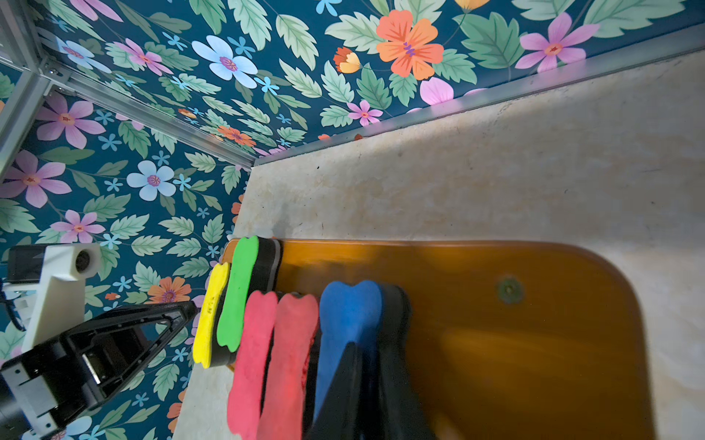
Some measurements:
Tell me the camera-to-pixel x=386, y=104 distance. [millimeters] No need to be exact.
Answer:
roughly 368 mm
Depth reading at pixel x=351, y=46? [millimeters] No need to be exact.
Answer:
roughly 293 mm
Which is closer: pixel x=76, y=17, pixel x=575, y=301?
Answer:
pixel x=575, y=301
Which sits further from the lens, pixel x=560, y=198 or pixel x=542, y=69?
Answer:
pixel x=542, y=69
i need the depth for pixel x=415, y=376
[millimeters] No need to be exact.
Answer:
roughly 94 mm
